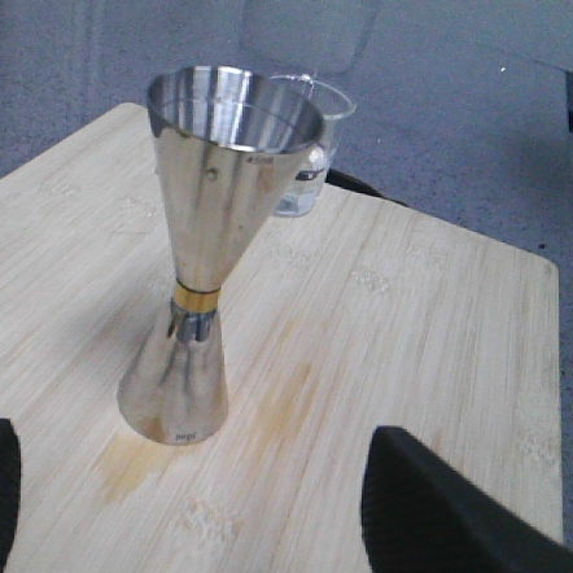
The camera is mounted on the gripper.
For the TCP to aim directly at the jigger located at (236, 132), the required in-plane correction is one centimetre to the right and five centimetres up.
